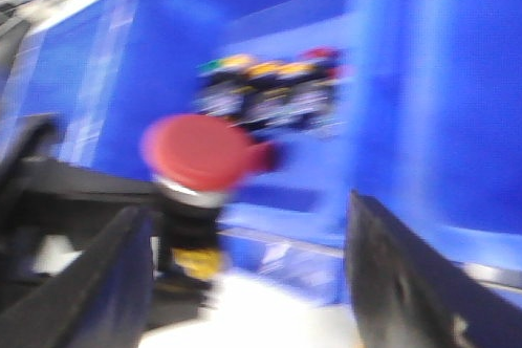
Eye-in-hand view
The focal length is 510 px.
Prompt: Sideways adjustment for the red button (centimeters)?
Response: 1.5 centimeters left

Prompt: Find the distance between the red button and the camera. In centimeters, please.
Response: Approximately 17.1 centimeters

